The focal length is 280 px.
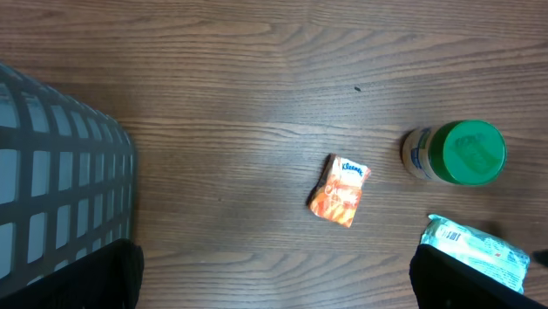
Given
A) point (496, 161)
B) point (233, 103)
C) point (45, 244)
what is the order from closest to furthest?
point (45, 244) → point (496, 161) → point (233, 103)

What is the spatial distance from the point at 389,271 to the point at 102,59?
44.6 cm

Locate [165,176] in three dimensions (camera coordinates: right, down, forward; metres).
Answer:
(-0.134, 0.027, 0.348)

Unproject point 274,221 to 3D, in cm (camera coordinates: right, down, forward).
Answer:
(0.1, 8.3, 35.4)

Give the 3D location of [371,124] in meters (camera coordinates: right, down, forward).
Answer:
(0.123, -0.038, 0.358)

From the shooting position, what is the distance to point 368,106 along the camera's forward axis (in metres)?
0.357

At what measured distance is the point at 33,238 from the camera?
0.508ft

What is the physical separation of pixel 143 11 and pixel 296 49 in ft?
0.637

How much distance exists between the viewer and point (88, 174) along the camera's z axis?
211mm

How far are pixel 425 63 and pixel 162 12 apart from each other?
33.7cm

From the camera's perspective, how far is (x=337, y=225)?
1.170 ft

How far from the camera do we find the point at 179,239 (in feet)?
1.146

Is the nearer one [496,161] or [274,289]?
[496,161]

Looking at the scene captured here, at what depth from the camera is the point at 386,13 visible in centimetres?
35.8

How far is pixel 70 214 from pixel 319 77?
0.950 feet

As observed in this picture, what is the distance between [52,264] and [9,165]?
74 millimetres

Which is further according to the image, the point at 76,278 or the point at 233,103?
the point at 233,103

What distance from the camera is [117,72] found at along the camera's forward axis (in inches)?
13.60

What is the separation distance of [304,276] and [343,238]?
0.068 metres

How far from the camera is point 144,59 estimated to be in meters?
0.347

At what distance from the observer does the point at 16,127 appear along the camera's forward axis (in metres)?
0.141

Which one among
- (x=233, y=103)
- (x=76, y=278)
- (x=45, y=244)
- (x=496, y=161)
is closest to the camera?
(x=76, y=278)
